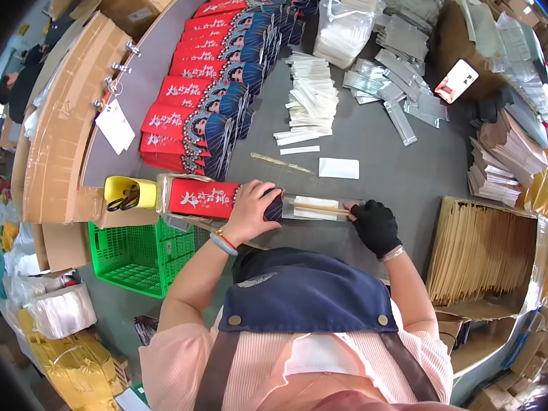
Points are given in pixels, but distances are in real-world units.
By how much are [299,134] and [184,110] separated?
0.293 meters

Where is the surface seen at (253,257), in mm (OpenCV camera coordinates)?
(-47, 119, 478)

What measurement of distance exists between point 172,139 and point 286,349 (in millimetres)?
493

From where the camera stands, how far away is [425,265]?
42.3 centimetres

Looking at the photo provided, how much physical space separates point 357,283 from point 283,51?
57.9 centimetres

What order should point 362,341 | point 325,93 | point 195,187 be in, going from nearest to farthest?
point 362,341
point 325,93
point 195,187

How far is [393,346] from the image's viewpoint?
176mm

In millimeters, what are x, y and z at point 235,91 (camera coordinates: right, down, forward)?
(-94, -269, 441)

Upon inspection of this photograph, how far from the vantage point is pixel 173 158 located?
19.28 inches

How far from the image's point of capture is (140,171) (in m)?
0.529

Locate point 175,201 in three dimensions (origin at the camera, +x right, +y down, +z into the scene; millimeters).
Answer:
(-244, -9, 481)

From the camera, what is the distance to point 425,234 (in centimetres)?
42.2

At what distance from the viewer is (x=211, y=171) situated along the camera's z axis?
1.539ft

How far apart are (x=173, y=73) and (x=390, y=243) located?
0.687 metres

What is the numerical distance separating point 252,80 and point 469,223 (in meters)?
0.634

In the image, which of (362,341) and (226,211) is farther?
(226,211)

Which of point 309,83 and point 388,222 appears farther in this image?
point 309,83

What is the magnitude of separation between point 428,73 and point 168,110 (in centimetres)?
72.0

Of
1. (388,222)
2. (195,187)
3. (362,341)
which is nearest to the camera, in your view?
(362,341)

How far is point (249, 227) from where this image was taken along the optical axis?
0.401 m

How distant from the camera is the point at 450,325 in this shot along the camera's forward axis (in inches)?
15.45

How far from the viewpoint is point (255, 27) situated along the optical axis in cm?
37.7

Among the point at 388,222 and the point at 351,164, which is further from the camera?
the point at 351,164
